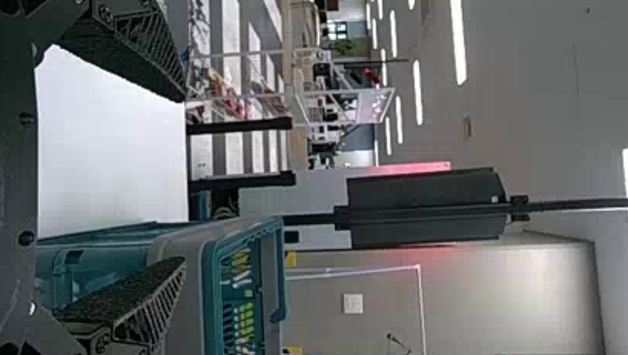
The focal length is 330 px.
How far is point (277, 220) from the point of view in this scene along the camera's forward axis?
53.7cm

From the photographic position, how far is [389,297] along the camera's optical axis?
2184 millimetres

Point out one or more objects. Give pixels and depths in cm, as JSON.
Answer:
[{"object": "crate", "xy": [206, 301], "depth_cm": 28.0}]

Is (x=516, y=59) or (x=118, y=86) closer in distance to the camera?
(x=118, y=86)

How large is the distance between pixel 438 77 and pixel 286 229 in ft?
12.38

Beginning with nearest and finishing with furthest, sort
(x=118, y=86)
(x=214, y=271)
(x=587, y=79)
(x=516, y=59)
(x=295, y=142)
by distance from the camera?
(x=214, y=271) → (x=118, y=86) → (x=587, y=79) → (x=516, y=59) → (x=295, y=142)

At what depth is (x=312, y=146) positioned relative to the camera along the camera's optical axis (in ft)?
16.91

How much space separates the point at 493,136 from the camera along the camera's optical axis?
3.32m

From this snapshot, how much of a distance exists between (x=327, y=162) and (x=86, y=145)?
15.675 ft

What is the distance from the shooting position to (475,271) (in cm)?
213.5

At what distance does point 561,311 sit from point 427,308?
0.82 metres

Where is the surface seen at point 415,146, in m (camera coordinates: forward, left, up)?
(6.277, -1.919, 0.581)

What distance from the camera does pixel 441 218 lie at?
4.839ft

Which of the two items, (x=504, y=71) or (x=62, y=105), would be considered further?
(x=504, y=71)

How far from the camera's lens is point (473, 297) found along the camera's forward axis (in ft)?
6.96

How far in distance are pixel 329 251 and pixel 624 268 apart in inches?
66.94

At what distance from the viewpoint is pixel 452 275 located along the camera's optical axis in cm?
214.9

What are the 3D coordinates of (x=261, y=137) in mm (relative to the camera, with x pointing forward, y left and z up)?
(4253, 663, 509)
